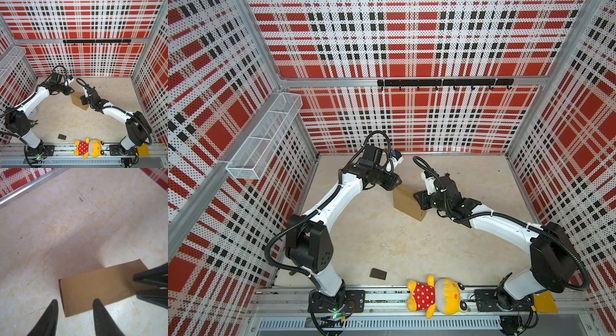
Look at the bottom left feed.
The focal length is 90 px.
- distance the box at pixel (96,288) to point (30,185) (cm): 44.3
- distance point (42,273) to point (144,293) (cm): 25.3
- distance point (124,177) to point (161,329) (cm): 57.7
